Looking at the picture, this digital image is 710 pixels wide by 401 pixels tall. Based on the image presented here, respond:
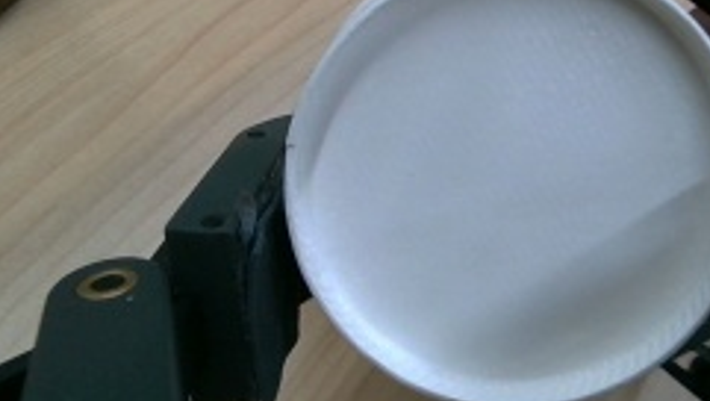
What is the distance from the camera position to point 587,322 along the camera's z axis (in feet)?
0.269

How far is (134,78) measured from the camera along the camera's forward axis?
0.702ft

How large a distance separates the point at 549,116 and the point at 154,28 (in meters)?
0.181

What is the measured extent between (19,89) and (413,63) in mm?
166

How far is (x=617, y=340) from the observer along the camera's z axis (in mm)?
81

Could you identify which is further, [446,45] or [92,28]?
[92,28]

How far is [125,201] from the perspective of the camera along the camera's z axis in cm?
19.3

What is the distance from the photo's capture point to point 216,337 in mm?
78

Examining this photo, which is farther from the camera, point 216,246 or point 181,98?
point 181,98

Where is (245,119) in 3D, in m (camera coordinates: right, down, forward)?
(-0.035, -0.027, 0.214)

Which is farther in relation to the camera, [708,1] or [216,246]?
[708,1]

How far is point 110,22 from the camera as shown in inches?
8.82

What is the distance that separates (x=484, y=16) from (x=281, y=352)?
0.052m

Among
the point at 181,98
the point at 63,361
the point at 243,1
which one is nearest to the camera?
the point at 63,361

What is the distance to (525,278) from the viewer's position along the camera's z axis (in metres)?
0.083

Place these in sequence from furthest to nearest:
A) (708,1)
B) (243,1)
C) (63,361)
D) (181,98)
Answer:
(243,1), (181,98), (708,1), (63,361)

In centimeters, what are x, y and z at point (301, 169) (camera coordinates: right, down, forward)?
(-0.7, -0.4, 8.5)

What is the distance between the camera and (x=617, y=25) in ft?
0.253

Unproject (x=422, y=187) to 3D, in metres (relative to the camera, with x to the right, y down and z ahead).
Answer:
(0.009, -0.002, 0.084)

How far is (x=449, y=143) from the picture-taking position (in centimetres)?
8.3

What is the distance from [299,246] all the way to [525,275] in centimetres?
3.0

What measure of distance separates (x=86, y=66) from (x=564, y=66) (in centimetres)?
17.8

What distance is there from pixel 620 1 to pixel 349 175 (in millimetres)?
42
